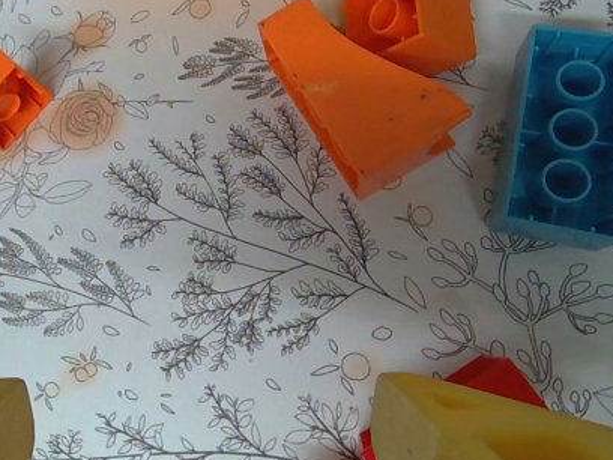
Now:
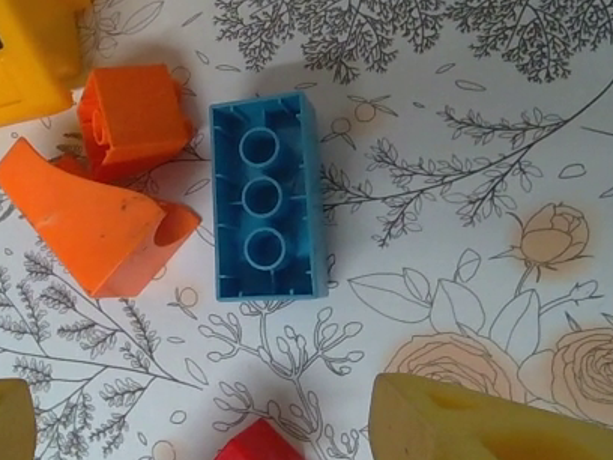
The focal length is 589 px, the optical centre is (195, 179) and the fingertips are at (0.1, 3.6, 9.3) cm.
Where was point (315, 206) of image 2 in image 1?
out of view
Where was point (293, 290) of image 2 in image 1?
[595, 229]
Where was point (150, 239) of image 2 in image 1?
[438, 138]
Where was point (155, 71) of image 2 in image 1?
out of view
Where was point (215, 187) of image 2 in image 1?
[523, 106]
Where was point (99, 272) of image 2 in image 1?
[377, 154]
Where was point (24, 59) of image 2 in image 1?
out of view
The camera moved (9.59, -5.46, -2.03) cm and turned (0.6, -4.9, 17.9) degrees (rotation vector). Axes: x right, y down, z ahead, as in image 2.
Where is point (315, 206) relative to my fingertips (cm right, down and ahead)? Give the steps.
In image 1: out of view, so can't triangulate
Depth by eye ≈ 18.1 cm
Right of the camera = (x − centre x) × depth ÷ focal length = (315 − 195) × 18.1 ÷ 589 = 3.7 cm
Down from the camera = (y − centre y) × depth ÷ focal length = (206 − 179) × 18.1 ÷ 589 = 0.8 cm
Offset = (right, down, depth) − fingertips = (3.7, 0.8, 18.1) − (0.1, 3.6, 9.3) = (3.6, -2.8, 8.8) cm
Between the fingers? no
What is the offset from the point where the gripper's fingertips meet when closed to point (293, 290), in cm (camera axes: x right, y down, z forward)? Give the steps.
In image 1: (595, 229)
Lens distortion: small
With the camera's turn undone = (595, 229) rotated by (-0.6, 4.9, -17.9) degrees = (669, 97)
Shift in x = 669 − 293 = 376 px
Pixels from centre = 669 − 195 = 474 px
Depth = (focal length × move right − pixels from centre × move ahead) ÷ shift = (589 × 9.59 − 474 × (-2.03)) ÷ 376 = (5648.51 − (-962.22)) ÷ 376 = 6610.73 ÷ 376 = 17.6 cm
Right of the camera = (x − centre x) × depth ÷ focal length = (293 − 195) × 17.6 ÷ 589 = 2.9 cm
Down from the camera = (y − centre y) × depth ÷ focal length = (290 − 179) × 17.6 ÷ 589 = 3.3 cm
Offset = (right, down, depth) − fingertips = (2.9, 3.3, 17.6) − (0.1, 3.6, 9.3) = (2.8, -0.3, 8.3) cm
Between the fingers? no
